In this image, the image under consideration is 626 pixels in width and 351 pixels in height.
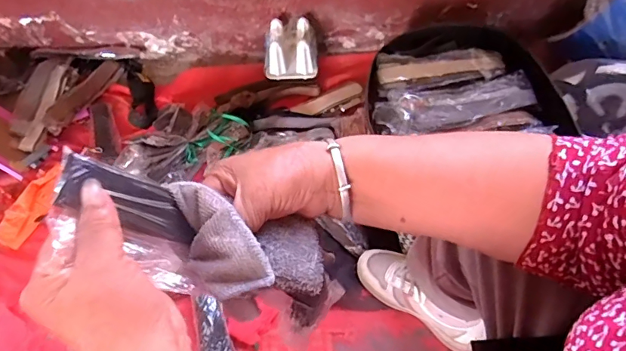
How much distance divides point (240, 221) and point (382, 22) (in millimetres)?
935

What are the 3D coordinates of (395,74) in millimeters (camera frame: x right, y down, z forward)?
(166, -205, 914)

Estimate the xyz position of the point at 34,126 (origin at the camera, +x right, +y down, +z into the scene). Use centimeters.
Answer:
(-62.3, -11.0, 97.7)

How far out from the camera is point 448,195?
319 millimetres

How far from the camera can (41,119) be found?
98.2 centimetres

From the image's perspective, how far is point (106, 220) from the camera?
0.252 m

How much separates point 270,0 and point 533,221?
87.5 centimetres

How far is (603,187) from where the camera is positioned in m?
0.300

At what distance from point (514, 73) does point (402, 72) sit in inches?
8.69

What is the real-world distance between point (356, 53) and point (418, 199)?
0.921m

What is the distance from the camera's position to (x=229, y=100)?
102.8cm

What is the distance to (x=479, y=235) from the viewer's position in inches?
13.19

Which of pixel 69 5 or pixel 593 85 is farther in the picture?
pixel 69 5

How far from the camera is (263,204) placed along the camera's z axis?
296mm

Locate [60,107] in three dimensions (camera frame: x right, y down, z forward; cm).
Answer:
(-58.0, -15.6, 100.4)

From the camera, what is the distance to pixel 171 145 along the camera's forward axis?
2.846ft

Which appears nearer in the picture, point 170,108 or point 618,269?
point 618,269

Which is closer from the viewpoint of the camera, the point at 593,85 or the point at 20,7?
the point at 593,85

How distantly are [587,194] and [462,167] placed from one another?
8.2cm

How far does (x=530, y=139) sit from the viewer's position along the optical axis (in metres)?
0.340

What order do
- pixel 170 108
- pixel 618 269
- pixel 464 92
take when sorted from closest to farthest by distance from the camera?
pixel 618 269, pixel 464 92, pixel 170 108

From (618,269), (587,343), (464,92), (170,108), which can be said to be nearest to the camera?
(587,343)

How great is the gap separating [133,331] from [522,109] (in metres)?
0.827
